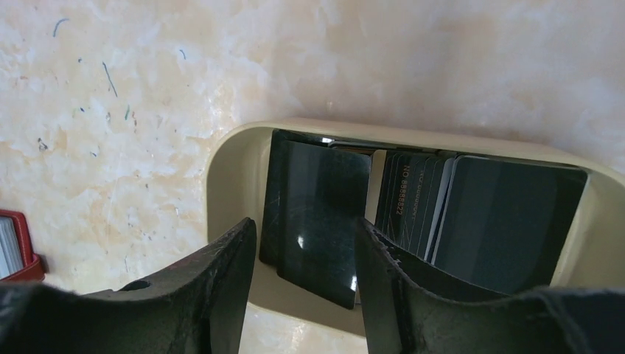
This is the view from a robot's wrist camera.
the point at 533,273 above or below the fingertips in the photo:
below
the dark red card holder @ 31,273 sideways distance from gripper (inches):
left 10.0
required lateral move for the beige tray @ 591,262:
right
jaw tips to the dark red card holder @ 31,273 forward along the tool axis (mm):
41
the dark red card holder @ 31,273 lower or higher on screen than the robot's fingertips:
lower
